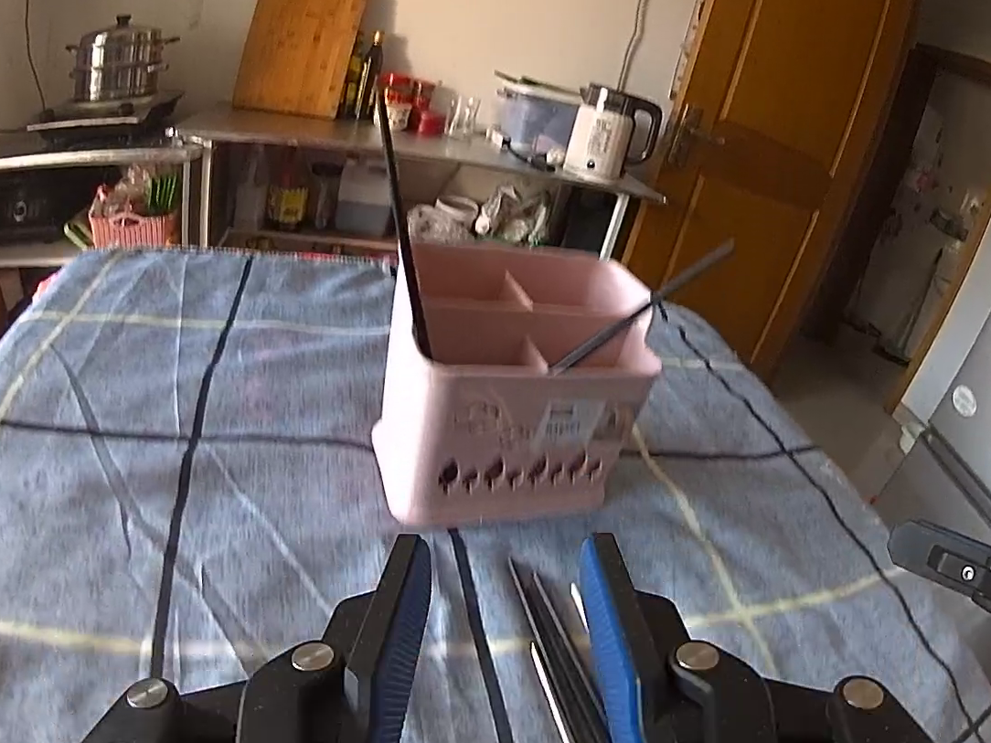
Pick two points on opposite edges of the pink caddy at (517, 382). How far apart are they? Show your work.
Physical size ≈ 17.3 cm
Opposite edges: (508, 519), (527, 248)
Apparent size = √((527 - 508)² + (519 - 248)²) = 272 px
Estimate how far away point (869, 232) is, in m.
2.771
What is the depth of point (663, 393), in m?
0.523
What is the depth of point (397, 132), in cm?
134.1
